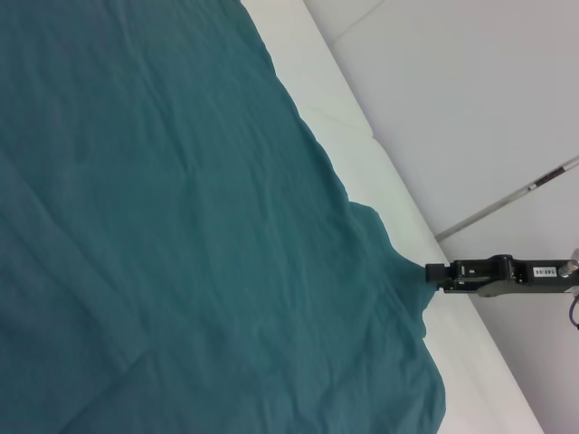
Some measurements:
Q1. depth from camera for the point at 164,114
Roughly is fine.
A1. 39 cm

Q2. Can you tell how far the point at 506,202 is from the camera? Roughly is fine.
A2. 76 cm

Q3. The point at 64,35 and the point at 180,40: which one is nearer to the camera?
A3. the point at 64,35

Q4. What's the range from the camera to the point at 519,340? Roughly is fine.
A4. 76 cm

Q5. depth from camera for the point at 555,69
Roughly is fine.
A5. 74 cm

Q6. What's the range from the camera to the point at 334,127? Roughly is fine.
A6. 70 cm

